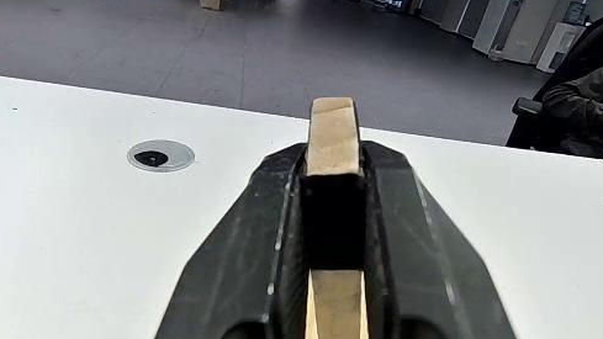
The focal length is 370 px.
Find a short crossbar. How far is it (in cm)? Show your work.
Location: (333, 146)
Edges: (308, 137), (359, 137)
Apparent size = 359 − 308 = 51 px
Real size ≈ 1.2 cm
Depth = focal length × real size ÷ apparent size = 370 × 1.2 ÷ 51 = 8.7 cm
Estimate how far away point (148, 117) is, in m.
0.416
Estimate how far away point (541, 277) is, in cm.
33.2
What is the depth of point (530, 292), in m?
0.310
